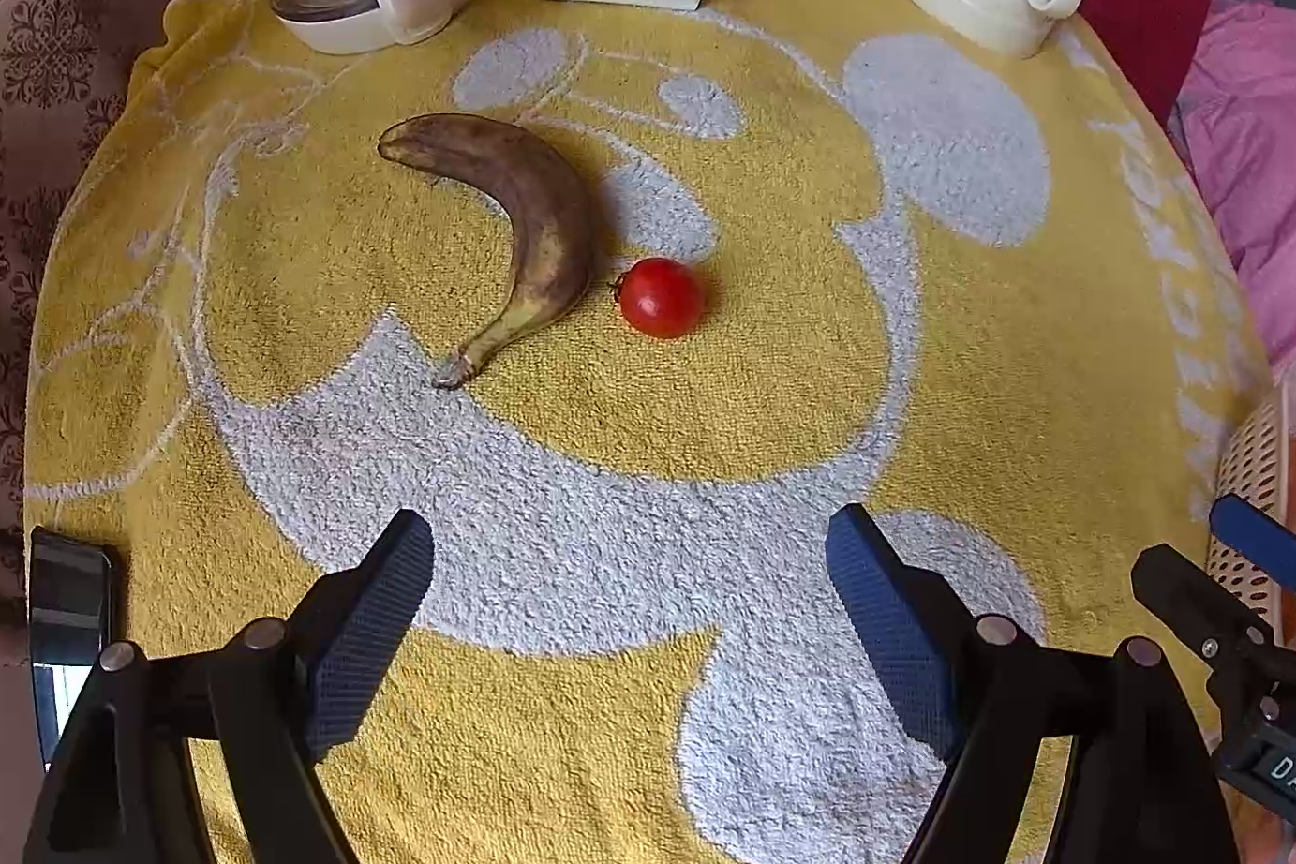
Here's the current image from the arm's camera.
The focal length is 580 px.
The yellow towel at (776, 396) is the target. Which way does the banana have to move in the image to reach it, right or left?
right
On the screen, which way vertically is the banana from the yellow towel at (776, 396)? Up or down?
up
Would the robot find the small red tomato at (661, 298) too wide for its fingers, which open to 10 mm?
yep
